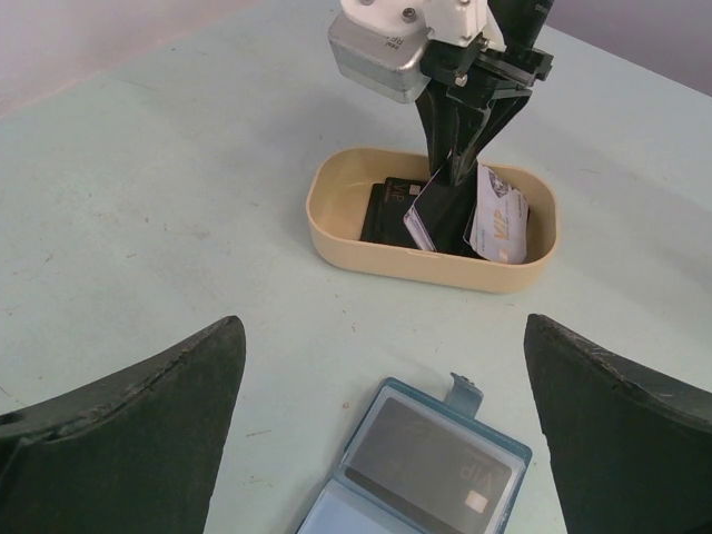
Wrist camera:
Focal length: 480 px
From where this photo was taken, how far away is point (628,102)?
Approx. 49.5 centimeters
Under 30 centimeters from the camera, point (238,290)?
No
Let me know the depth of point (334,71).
Approx. 53.0 centimeters
